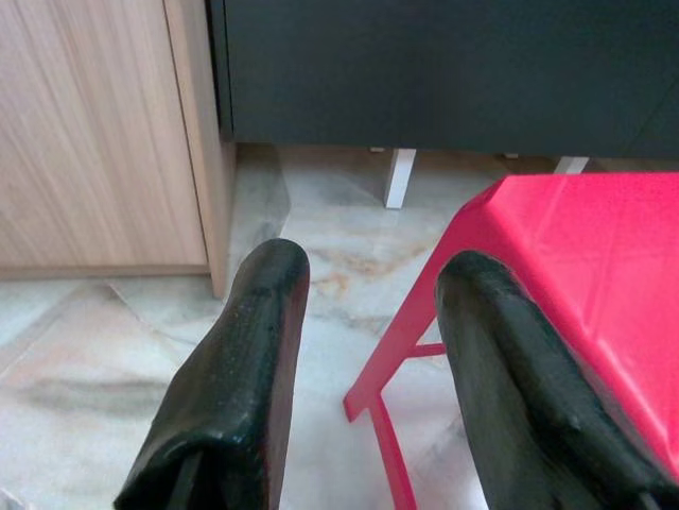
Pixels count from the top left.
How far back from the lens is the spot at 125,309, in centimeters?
Approx. 73.7 centimeters

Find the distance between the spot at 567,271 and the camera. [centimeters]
Approx. 26.2 centimeters

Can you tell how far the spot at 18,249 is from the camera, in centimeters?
Approx. 63.4 centimeters

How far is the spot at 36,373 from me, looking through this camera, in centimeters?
Approx. 64.5 centimeters

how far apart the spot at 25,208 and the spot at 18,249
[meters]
Approx. 0.089 meters

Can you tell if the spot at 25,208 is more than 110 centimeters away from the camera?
No

